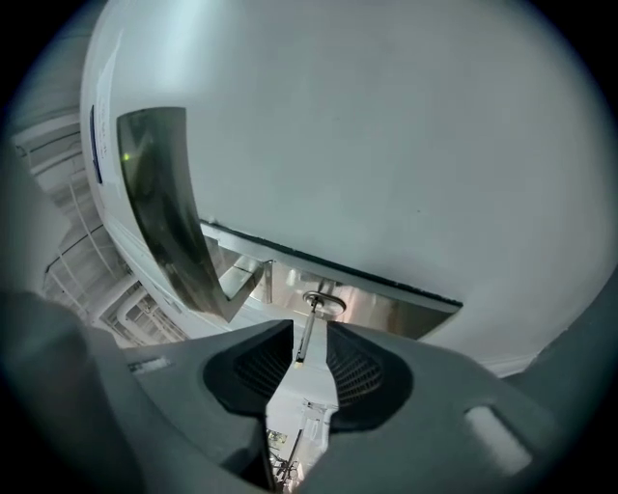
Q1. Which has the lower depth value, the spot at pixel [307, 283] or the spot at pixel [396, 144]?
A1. spot at pixel [396, 144]

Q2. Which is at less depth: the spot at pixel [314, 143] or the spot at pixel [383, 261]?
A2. spot at pixel [314, 143]

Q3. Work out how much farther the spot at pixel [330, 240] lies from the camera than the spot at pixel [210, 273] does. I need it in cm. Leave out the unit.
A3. 2.2

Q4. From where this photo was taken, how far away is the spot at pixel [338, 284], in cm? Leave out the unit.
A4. 10.5

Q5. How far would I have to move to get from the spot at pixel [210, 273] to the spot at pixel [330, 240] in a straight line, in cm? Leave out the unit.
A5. 7.5

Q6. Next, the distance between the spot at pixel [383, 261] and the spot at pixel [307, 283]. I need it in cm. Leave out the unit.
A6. 5.9

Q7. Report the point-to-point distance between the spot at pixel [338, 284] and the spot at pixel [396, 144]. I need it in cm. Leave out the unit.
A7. 9.4

